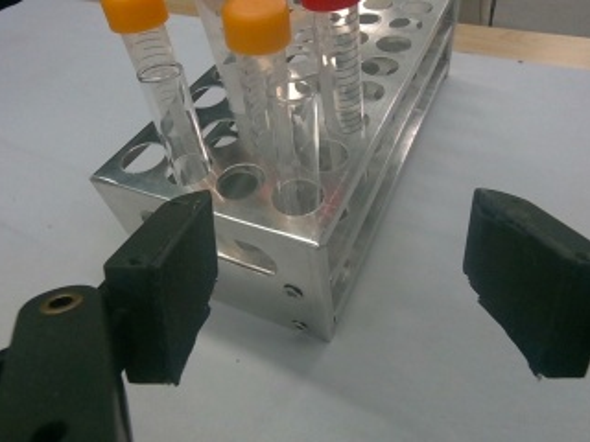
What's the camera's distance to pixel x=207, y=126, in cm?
18

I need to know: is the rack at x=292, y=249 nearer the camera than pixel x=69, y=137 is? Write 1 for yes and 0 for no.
1

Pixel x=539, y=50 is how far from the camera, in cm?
36

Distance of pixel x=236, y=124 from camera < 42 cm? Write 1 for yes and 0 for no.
1

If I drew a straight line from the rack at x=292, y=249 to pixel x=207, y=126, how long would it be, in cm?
7

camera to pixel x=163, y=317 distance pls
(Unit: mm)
70

